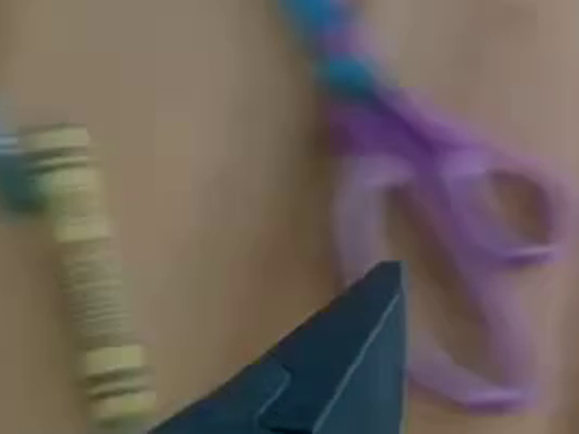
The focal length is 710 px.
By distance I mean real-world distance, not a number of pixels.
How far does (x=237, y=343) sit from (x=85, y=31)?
0.099 m

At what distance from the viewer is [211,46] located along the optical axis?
0.709 feet

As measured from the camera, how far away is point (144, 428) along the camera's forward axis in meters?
0.189

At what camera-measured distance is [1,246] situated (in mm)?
196

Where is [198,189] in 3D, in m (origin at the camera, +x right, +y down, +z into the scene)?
(-0.024, -0.008, 0.205)

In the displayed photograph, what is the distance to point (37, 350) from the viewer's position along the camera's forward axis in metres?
0.191

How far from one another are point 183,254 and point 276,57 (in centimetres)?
6.6

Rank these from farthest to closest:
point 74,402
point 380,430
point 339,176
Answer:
point 339,176 > point 74,402 > point 380,430

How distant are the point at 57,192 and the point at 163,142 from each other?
0.097 ft

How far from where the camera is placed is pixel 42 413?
188 mm

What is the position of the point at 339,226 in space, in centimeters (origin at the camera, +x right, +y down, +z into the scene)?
(1.5, 0.3, 20.6)

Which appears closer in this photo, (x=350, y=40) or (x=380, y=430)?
(x=380, y=430)

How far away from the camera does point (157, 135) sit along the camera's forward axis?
0.208 m

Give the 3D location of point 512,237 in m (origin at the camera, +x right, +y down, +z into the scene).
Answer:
(0.069, 0.007, 0.210)

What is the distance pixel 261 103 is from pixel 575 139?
0.342 feet

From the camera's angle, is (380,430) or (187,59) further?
(187,59)

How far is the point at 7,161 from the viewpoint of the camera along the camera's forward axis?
20.1 cm

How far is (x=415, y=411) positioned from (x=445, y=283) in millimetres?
37

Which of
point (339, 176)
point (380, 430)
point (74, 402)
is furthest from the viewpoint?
point (339, 176)

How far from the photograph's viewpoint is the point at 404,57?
0.222 metres

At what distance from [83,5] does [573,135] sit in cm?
15.7

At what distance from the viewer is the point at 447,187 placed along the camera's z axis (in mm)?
204
